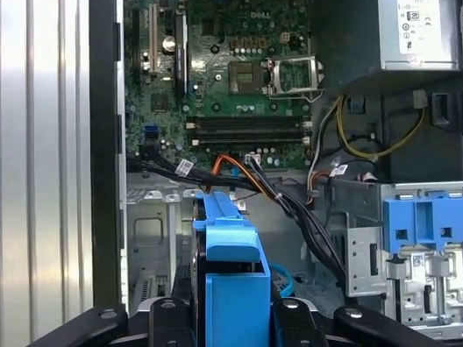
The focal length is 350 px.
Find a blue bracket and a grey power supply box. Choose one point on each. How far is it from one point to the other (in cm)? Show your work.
Blue bracket: pixel (437, 220), depth: about 30.3 cm
Grey power supply box: pixel (384, 21), depth: about 31.9 cm
Gap across the image: about 18.6 cm
Depth gap = 31.9 - 30.3 = 1.6 cm
Straight-line distance = sqrt(gap across the image^2 + depth gap^2) = sqrt(18.6^2 + 1.6^2) = 18.7 cm
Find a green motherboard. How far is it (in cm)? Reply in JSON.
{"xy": [224, 112], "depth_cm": 44.5}
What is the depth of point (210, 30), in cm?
44.6
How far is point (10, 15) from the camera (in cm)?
44.0
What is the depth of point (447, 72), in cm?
32.8
